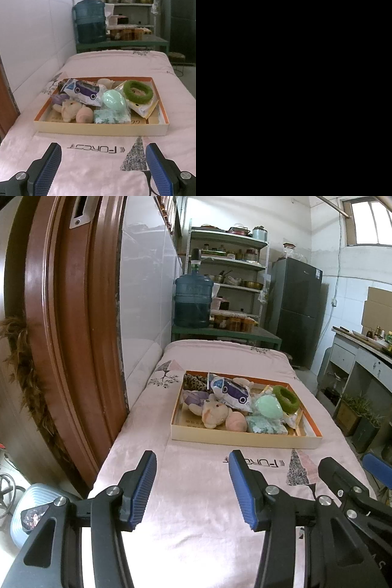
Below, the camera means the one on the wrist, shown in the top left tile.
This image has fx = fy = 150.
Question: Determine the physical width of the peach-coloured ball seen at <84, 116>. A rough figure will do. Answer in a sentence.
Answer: The peach-coloured ball seen at <84, 116> has a width of 39 mm.

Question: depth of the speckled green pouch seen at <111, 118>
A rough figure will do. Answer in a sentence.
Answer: The distance between the lens and the speckled green pouch seen at <111, 118> is 319 mm.

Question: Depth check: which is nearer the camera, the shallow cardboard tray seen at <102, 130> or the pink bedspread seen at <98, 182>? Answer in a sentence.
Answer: Between the shallow cardboard tray seen at <102, 130> and the pink bedspread seen at <98, 182>, the lens is nearest to the pink bedspread.

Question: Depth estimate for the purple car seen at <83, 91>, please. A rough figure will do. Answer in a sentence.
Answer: The distance from the camera to the purple car seen at <83, 91> comes out to 368 mm.

